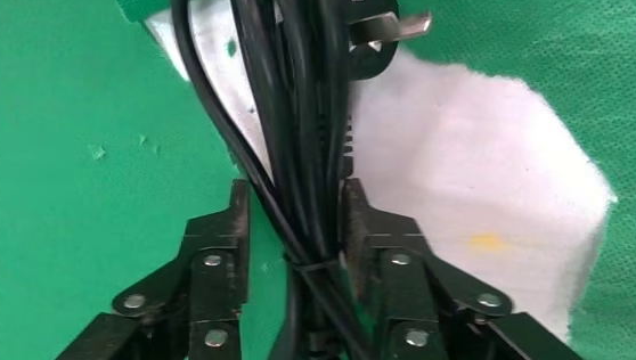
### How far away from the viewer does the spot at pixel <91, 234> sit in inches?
8.7

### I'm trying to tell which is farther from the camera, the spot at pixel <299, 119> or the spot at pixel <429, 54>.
spot at pixel <429, 54>

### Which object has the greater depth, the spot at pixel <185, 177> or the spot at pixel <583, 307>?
spot at pixel <185, 177>

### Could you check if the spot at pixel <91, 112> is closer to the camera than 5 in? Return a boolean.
false

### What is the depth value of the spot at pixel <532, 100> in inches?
6.4

